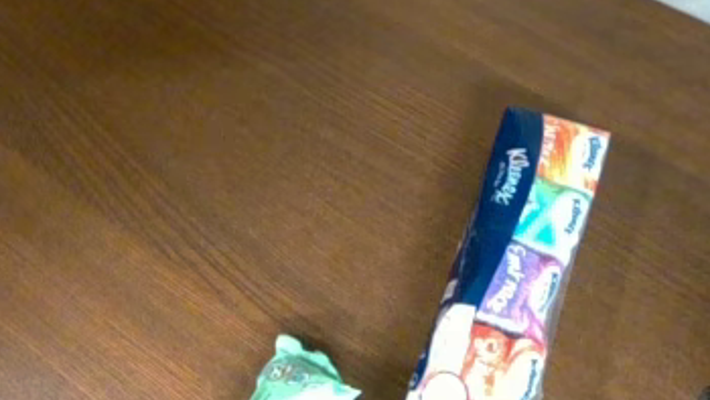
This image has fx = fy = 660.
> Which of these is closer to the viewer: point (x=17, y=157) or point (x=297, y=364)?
Point (x=297, y=364).
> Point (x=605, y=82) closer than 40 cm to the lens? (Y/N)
N.
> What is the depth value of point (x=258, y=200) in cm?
Around 49.3 cm.
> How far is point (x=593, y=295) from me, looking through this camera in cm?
Around 45.0 cm.
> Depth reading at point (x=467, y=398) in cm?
Around 36.3 cm.
